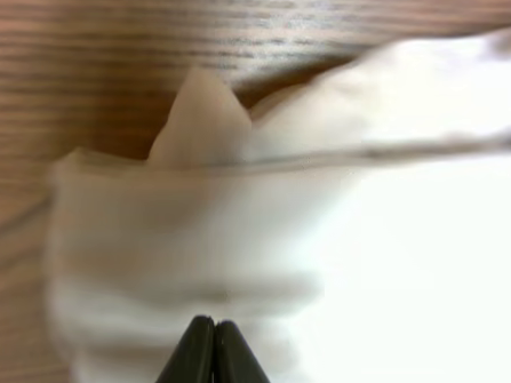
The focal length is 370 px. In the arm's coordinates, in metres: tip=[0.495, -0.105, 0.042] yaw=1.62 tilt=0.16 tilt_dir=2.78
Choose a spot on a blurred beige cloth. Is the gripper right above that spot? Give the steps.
Blurred beige cloth: at (191, 225)
Where the gripper would land: (206, 262)
Offset right in the image ≈ -0.005 m
Offset up in the image ≈ 0.013 m
Image right, in the arm's axes = (cos(yaw), sin(yaw)) = (cos(1.62), sin(1.62)) = (-0.049, 0.999)
Image up, in the arm's axes = (-sin(yaw), cos(yaw)) = (-0.999, -0.049)
Move = offset right * image right + offset up * image up = -0.005 * (-0.049, 0.999) + 0.013 * (-0.999, -0.049) = (-0.013, -0.006) m
Target = tip + move = (0.495, -0.105) + (-0.013, -0.006) = (0.482, -0.111) m
Distance to move = sqrt((-0.013)^2 + (-0.006)^2) = 0.014 m
Lined up (within 0.02 m)? 0.014 < 0.02, so yes
